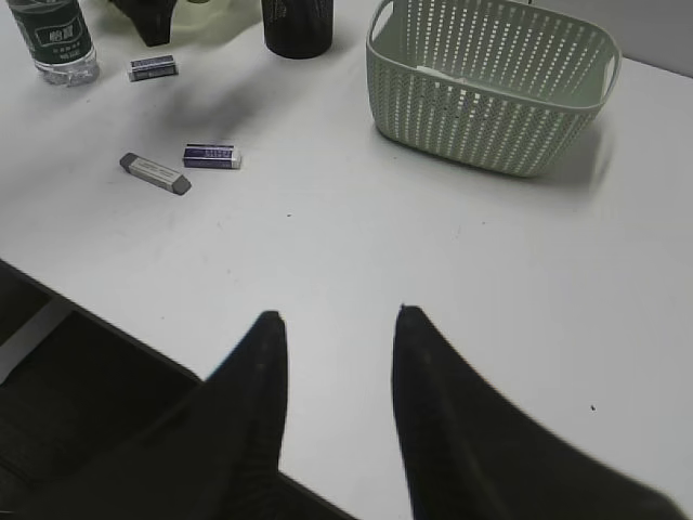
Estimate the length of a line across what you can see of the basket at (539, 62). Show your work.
True span ≈ 19.0 cm
Opposite edges: (367, 49), (598, 111)
Span in pixels = √((598 - 367)² + (111 - 49)²) = 239 px
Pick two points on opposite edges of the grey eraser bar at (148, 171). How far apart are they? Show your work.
True span ≈ 6.7 cm
Opposite edges: (120, 159), (189, 188)
Span in pixels = √((189 - 120)² + (188 - 159)²) = 75 px
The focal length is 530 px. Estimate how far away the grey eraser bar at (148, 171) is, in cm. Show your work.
Depth = focal length · true span / span in pixels = 530 · 6.7 / 75 = 47.3 cm
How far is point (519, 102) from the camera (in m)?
0.412
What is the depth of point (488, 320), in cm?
39.0
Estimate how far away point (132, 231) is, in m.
0.429
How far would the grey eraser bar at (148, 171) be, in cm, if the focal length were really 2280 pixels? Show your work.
Depth = focal length · true span / span in pixels = 2280 · 6.7 / 75 = 203.7 cm
